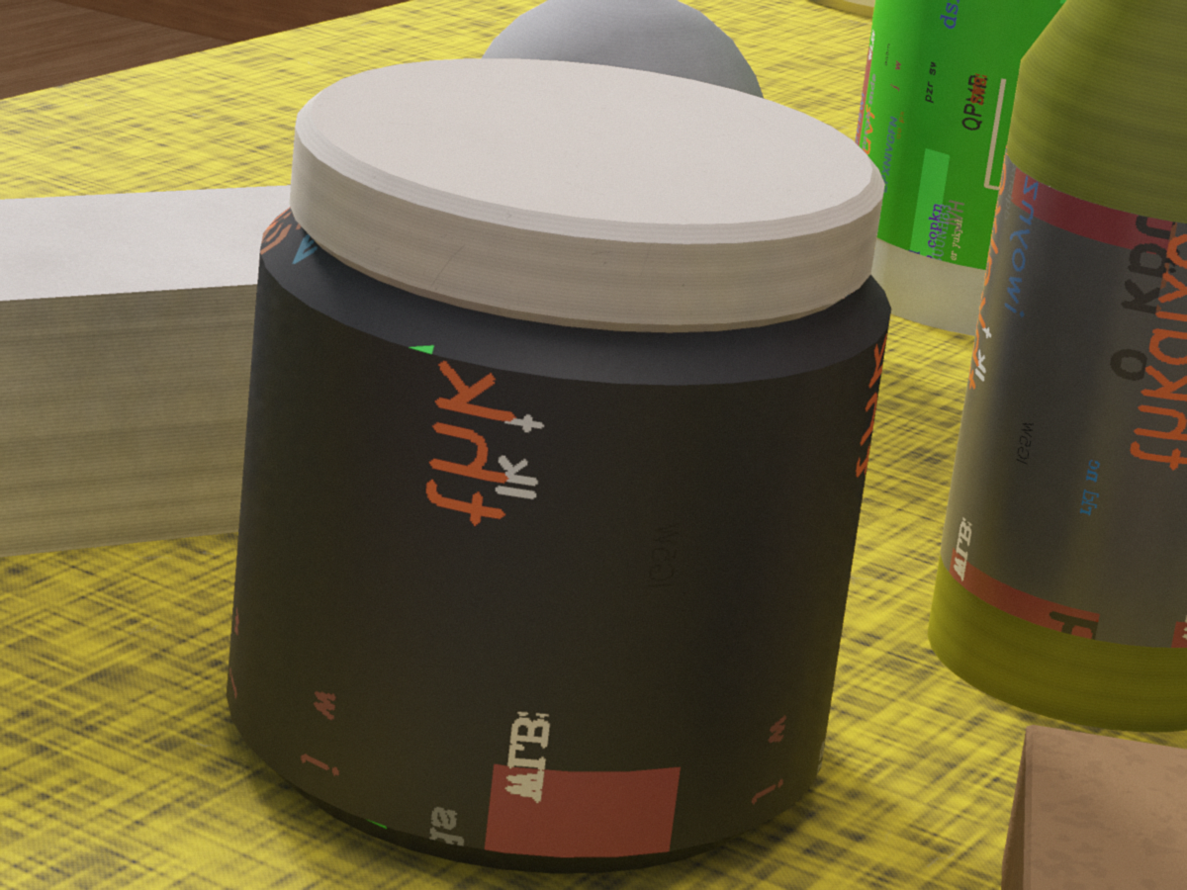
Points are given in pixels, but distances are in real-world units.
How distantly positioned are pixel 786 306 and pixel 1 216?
0.177m

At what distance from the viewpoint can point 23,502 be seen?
512mm

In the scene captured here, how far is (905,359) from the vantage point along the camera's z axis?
0.656 metres

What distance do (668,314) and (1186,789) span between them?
99mm

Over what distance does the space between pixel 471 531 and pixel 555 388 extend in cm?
2.3

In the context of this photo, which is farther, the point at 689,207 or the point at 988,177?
the point at 988,177

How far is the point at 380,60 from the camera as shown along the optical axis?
0.834 metres

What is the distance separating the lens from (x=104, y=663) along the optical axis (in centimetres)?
48.2

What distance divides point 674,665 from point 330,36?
18.12 inches

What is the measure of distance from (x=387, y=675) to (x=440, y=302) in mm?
52

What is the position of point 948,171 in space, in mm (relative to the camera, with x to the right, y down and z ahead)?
(75, -58, 665)

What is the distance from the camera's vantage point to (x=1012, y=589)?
0.499m

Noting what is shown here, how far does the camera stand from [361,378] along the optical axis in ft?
1.355

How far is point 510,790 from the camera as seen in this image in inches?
16.71

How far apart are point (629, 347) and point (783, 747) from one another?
70 mm

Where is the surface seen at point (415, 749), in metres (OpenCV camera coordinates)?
(-0.024, 0.041, 0.425)

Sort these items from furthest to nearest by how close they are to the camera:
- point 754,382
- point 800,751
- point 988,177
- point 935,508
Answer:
point 988,177 → point 935,508 → point 800,751 → point 754,382

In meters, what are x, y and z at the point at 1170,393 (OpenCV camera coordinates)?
(0.088, -0.008, 0.478)

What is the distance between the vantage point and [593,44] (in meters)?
0.631

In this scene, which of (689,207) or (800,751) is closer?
(689,207)

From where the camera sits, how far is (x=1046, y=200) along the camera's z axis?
0.480m

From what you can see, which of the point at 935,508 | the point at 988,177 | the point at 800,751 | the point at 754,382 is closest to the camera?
the point at 754,382
